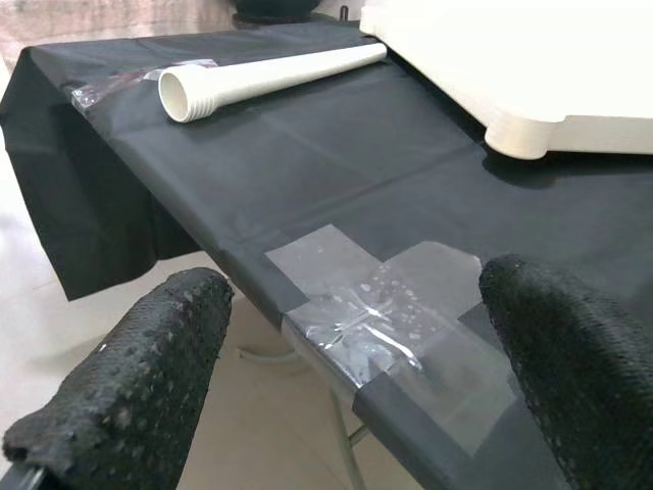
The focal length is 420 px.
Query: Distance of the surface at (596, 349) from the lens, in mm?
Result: 65 mm.
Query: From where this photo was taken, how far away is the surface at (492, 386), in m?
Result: 0.197 m.
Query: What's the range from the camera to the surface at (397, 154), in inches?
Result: 14.8 in.
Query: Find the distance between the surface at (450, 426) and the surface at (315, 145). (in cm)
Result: 26.9 cm.
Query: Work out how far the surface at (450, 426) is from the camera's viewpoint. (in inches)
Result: 7.2 in.
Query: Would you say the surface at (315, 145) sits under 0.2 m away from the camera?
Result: No.
